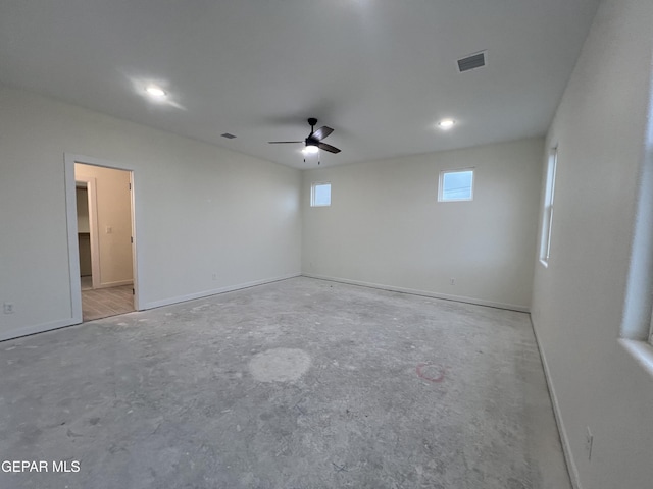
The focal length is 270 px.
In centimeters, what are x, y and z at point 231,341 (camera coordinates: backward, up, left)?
(-301, -109, 107)

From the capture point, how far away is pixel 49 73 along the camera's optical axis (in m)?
2.60

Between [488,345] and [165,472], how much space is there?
310cm

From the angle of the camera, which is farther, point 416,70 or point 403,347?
point 403,347

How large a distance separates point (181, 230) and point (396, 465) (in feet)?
14.5

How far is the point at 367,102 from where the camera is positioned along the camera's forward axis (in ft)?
10.1

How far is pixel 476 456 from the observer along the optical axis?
1.54 metres

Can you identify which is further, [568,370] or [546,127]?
[546,127]

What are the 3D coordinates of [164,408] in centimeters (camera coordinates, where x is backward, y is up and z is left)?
(-191, -117, 115)

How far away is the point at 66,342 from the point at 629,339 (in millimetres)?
4466

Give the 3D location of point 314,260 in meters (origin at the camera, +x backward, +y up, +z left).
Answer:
(-6.83, -0.40, 0.30)

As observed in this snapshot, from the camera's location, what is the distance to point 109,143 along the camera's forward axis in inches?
143

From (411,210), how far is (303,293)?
270 centimetres

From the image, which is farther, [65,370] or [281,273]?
[281,273]

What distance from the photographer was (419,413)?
1904 millimetres

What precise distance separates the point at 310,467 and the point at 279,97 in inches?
128

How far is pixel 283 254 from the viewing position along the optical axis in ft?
21.5

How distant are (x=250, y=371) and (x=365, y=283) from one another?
3915mm

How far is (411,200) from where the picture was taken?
5312 mm

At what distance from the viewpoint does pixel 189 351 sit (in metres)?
2.75

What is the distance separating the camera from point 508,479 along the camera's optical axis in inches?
55.4

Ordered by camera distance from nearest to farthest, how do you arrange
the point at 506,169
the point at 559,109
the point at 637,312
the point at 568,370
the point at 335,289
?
the point at 637,312 < the point at 568,370 < the point at 559,109 < the point at 506,169 < the point at 335,289

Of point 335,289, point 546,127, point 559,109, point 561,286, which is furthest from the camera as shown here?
point 335,289
